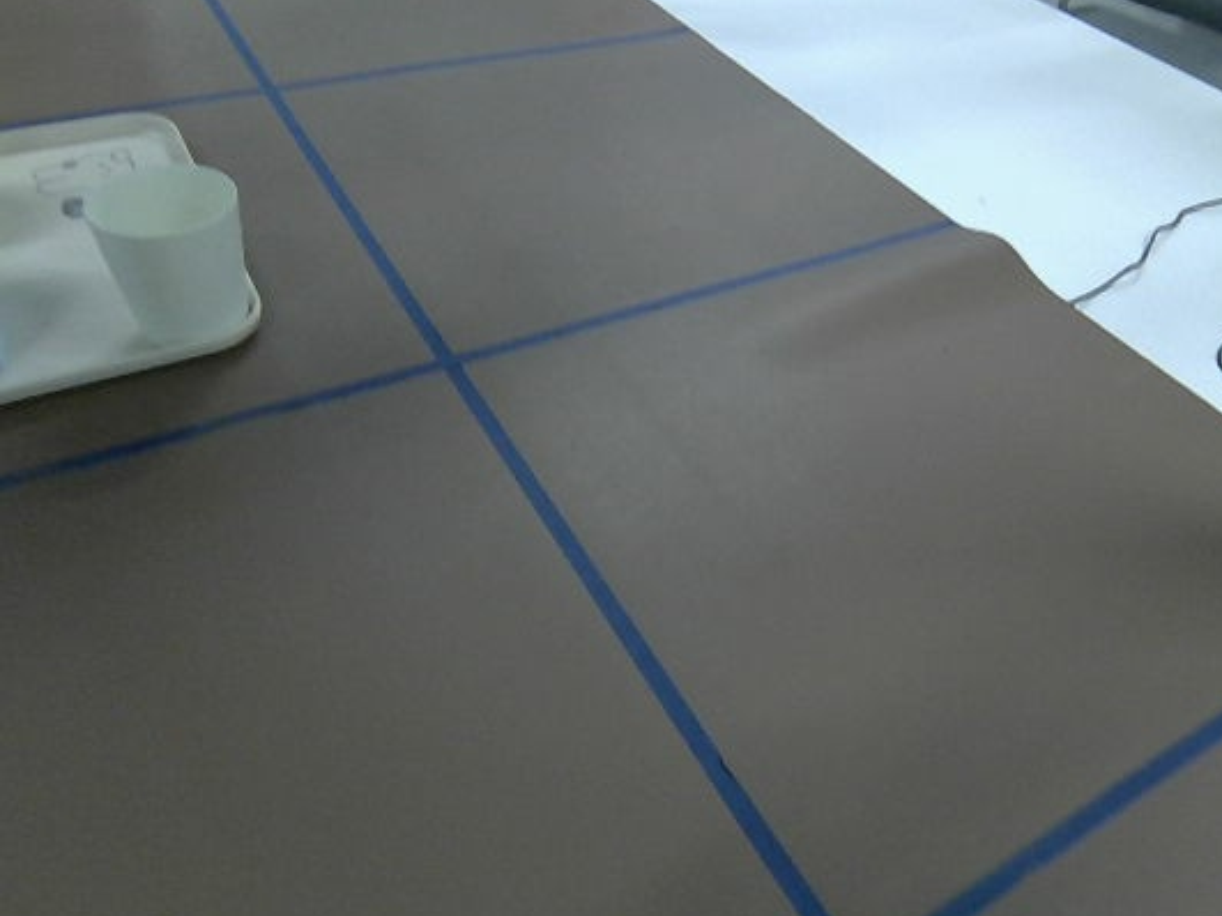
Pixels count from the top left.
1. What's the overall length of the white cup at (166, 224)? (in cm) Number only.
9.6
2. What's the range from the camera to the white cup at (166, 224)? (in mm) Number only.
600
